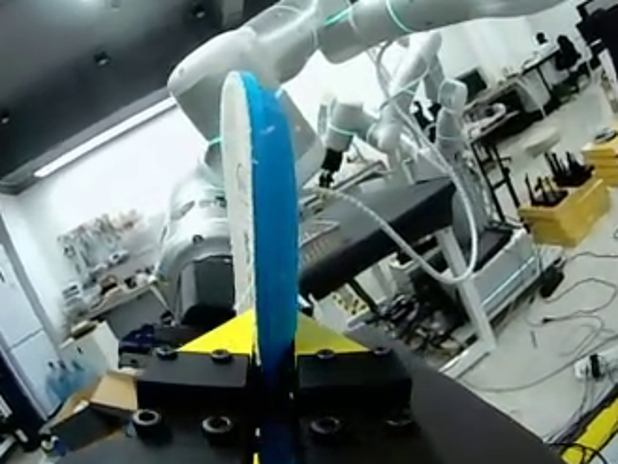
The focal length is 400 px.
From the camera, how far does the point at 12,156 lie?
3798 mm

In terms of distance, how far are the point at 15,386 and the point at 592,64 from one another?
866.9 centimetres

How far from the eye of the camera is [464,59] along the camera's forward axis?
202.89 inches

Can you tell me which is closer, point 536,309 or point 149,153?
point 536,309

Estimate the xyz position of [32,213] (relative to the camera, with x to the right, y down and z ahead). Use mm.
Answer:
(-3587, -118, 4297)

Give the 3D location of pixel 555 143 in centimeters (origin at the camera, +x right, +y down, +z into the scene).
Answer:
(179.7, -56.1, 243.1)

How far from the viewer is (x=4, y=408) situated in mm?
2432

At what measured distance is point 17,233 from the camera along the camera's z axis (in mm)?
3933

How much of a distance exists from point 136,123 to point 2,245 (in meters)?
2.285

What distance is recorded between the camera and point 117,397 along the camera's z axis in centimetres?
125.9

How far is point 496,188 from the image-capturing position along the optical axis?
88.12 inches

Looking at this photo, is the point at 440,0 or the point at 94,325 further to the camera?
the point at 94,325

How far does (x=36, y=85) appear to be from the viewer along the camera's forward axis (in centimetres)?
352.3

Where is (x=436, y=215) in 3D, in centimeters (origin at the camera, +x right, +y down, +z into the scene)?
(44.5, -5.0, 133.7)

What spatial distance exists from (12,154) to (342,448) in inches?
207.06

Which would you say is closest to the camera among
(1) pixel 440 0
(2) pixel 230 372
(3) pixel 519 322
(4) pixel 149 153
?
(2) pixel 230 372

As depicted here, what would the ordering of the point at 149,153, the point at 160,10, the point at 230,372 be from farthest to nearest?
the point at 149,153, the point at 160,10, the point at 230,372

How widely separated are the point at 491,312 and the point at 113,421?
1548 mm

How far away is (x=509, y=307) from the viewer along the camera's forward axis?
1.654 meters

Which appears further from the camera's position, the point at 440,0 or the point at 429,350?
the point at 429,350

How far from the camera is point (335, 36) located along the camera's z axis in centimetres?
57.4

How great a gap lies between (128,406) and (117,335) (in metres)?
3.542

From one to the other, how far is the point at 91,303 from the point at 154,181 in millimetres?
1717
